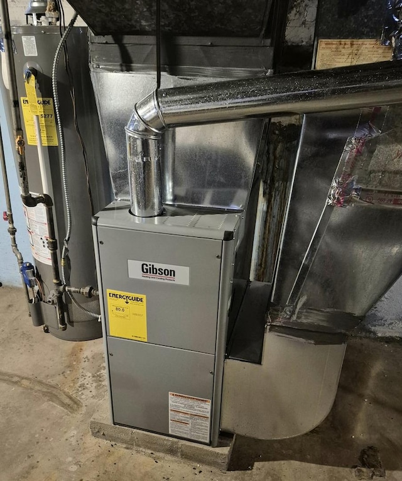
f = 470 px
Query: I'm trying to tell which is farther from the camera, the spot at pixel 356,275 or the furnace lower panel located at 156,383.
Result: the furnace lower panel located at 156,383
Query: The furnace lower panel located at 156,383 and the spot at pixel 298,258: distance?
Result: 0.77 m
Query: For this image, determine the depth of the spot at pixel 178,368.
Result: 1.83 m
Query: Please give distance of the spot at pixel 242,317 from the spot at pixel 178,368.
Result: 0.40 m
